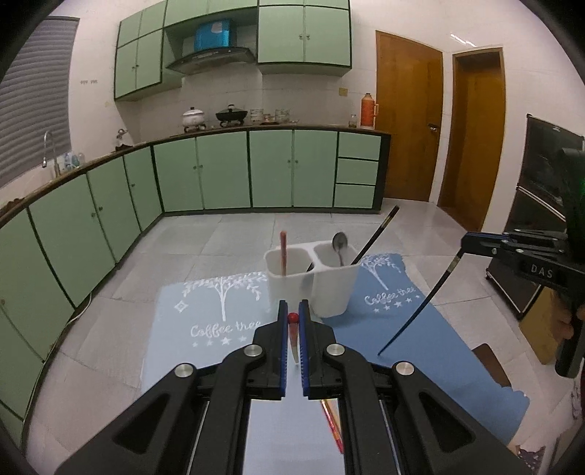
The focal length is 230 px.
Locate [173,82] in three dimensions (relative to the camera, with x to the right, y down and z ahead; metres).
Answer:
(-1.208, -1.682, 1.547)

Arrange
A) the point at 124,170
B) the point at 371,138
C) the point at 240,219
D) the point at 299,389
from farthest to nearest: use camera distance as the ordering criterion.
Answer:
the point at 240,219 → the point at 371,138 → the point at 124,170 → the point at 299,389

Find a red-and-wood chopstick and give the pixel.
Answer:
(293, 338)

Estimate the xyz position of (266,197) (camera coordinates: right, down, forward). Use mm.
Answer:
(-233, -456, 1956)

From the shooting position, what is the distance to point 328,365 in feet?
0.24

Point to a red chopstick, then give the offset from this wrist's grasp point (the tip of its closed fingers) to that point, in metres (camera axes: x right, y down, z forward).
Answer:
(283, 252), offset (-0.010, -0.030, 0.130)

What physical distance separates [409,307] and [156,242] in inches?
71.37

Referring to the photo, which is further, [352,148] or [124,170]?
[352,148]

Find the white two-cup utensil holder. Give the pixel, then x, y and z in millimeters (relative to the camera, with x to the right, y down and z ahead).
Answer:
(311, 281), at (28, 50, 334)

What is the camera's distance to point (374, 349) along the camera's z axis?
337 millimetres

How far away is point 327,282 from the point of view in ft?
1.14

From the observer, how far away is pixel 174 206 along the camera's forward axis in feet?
6.49

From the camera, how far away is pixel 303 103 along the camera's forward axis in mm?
1936

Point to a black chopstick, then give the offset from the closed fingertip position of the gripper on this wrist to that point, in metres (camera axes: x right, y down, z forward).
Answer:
(377, 234), offset (0.132, -0.057, 0.202)

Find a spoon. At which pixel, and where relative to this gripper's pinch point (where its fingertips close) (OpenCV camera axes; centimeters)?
(340, 245), offset (8.3, -4.1, 25.2)

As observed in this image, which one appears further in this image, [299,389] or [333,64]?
[333,64]

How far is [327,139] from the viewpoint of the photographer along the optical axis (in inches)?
65.34

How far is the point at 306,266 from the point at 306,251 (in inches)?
1.00

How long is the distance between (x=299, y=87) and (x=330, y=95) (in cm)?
32.5

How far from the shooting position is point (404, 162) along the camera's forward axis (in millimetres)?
2259

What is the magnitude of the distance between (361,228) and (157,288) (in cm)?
158.0

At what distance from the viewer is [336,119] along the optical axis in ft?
6.65
